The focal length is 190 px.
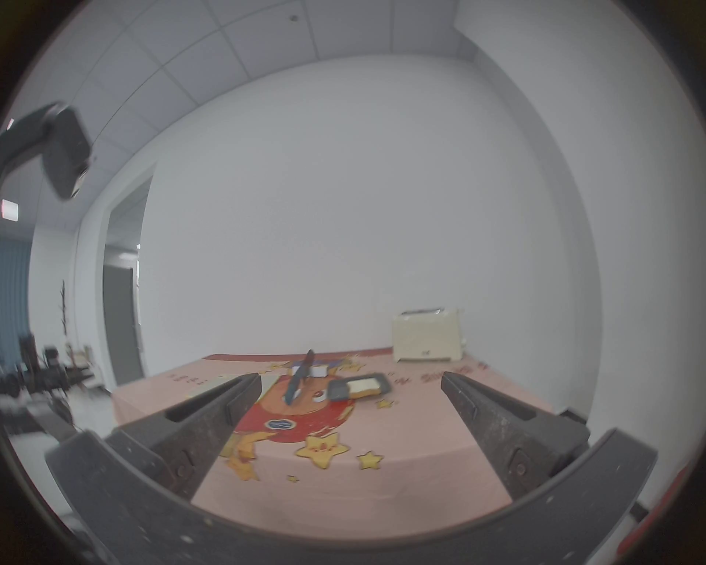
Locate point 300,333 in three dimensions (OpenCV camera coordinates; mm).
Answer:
(-236, 237, 848)

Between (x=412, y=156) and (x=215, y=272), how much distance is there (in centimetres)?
122.1

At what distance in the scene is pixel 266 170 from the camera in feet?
3.08

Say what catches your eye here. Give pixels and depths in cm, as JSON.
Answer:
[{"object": "bread", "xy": [361, 386], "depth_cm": 42.4}]

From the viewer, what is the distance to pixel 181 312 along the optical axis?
3.042 ft

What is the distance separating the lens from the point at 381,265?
0.83 meters

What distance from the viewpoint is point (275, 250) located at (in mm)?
889

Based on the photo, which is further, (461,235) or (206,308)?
(206,308)

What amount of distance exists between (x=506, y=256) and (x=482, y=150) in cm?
62.4

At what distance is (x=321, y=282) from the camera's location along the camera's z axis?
855 mm

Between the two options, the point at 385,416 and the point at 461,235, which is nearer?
the point at 385,416

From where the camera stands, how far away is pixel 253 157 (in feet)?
3.15

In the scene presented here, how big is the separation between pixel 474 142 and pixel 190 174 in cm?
190.2

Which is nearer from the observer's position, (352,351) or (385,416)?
(385,416)

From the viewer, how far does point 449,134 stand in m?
0.84

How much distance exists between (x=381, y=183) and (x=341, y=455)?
0.99 m

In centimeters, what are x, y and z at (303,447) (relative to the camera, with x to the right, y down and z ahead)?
(-8.2, 27.5, 25.1)

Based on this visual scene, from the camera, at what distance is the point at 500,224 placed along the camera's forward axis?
2.581 feet
